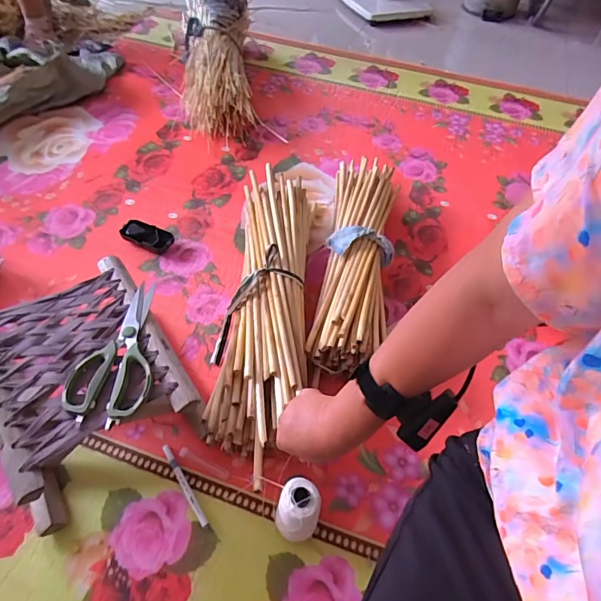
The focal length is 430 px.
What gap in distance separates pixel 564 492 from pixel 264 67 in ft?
4.94

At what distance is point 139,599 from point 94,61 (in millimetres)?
1436

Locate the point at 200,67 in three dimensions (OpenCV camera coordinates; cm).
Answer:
(-27.6, -64.3, 116.2)

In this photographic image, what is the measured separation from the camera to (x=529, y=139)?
127.8 centimetres

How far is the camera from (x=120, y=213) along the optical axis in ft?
3.15

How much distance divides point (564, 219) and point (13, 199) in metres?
1.07

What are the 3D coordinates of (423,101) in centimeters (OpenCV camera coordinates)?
(39.0, -63.6, 136.7)

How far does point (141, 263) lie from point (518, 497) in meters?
0.78

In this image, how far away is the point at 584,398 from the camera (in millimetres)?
236

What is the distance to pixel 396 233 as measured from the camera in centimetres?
98.2

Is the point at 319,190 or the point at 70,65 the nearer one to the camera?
the point at 319,190

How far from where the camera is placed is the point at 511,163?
1193 mm

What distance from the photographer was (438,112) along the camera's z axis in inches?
52.53

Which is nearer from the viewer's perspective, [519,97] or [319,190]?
[319,190]

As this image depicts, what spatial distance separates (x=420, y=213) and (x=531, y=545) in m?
0.86

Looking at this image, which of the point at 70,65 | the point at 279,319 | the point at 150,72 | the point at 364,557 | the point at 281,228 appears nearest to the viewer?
the point at 364,557

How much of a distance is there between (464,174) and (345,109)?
1.389 feet

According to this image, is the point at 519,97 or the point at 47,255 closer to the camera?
the point at 47,255

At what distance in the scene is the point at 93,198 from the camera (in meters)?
0.98

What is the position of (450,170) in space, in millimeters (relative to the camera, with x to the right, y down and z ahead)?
(404, -351, 1162)

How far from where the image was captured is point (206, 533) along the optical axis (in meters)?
0.60

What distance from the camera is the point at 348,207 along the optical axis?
0.92 metres

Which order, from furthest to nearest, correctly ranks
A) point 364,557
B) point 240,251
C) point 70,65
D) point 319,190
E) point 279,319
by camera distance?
1. point 70,65
2. point 319,190
3. point 240,251
4. point 279,319
5. point 364,557
